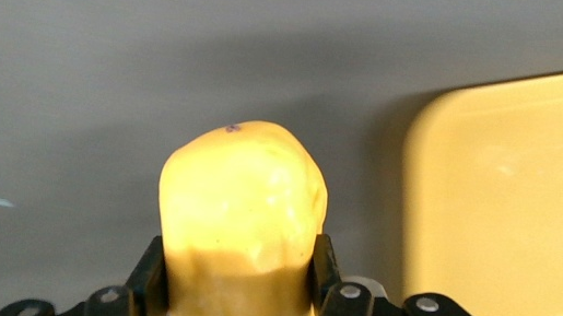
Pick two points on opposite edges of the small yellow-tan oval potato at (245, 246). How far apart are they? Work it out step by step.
Real span ~ 5.1 cm
Opposite edges: (164, 246), (313, 246)
Span in pixels = 313 - 164 = 149 px
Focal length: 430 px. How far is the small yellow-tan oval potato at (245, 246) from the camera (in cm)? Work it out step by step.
Depth = focal length * real span / span in pixels = 430 * 5.1 / 149 = 14.7 cm
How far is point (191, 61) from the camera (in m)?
0.24
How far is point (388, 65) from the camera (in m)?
0.26
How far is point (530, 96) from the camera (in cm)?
25.4
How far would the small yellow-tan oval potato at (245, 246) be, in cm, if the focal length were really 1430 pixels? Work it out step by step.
Depth = focal length * real span / span in pixels = 1430 * 5.1 / 149 = 48.9 cm
